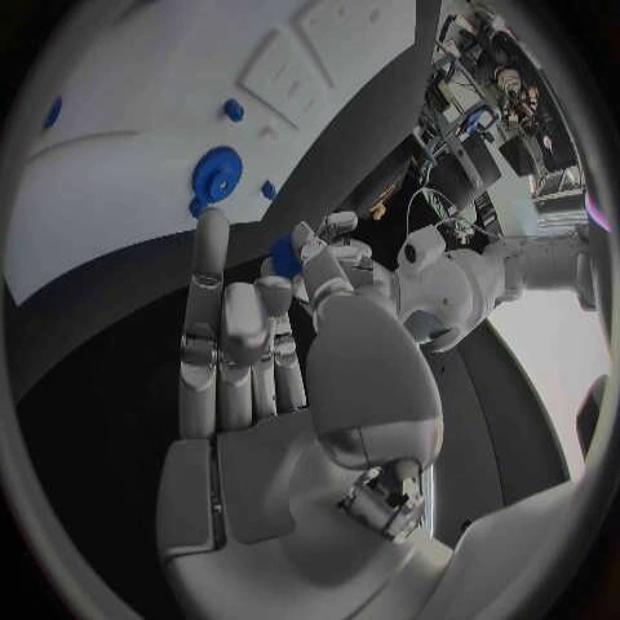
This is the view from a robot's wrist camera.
Operator: distance from camera to the spot at pixel (x=372, y=134), in inches?
Robot: 12.5
Operator: Which is nearer to the camera, would you say: the spot at pixel (x=246, y=238) or the spot at pixel (x=218, y=138)?
Robot: spot at pixel (x=218, y=138)
Operator: Please give distance of the spot at pixel (x=215, y=200) from the spot at pixel (x=274, y=227). Report lengths in inches.
Robot: 10.7
Operator: Would the spot at pixel (x=274, y=227) be more than 10 in from the camera in this shot? Answer yes or no.
Robot: Yes
